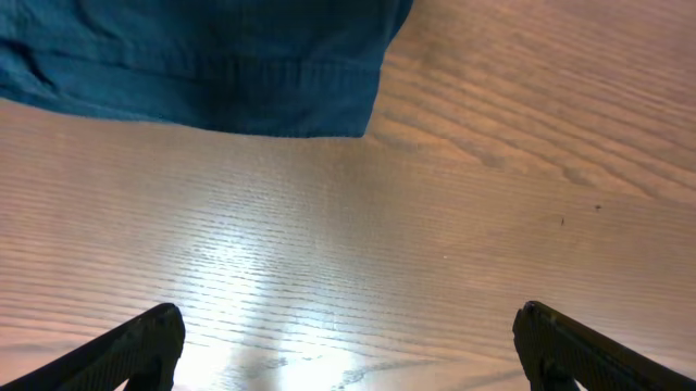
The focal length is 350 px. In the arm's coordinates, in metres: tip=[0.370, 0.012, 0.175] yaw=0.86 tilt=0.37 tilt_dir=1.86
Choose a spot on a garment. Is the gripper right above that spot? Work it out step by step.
Garment: at (252, 66)
Spot straight below the gripper: (300, 205)
Gap right in the image ≈ -0.029 m
Gap up in the image ≈ 0.084 m
Image right, in the arm's axes = (cos(yaw), sin(yaw)) = (cos(0.86), sin(0.86)) = (0.652, 0.758)
Image up, in the arm's axes = (-sin(yaw), cos(yaw)) = (-0.758, 0.652)
Move = gap right × image right + gap up × image up = -0.029 × (0.652, 0.758) + 0.084 × (-0.758, 0.652) = (-0.083, 0.033) m
Target = tip + move = (0.370, 0.012) + (-0.083, 0.033) = (0.287, 0.045) m
Length of the move = √((-0.083)² + 0.033²) = 0.089 m
Lined up (within 0.02 m)? 0.089 ≥ 0.02, so no
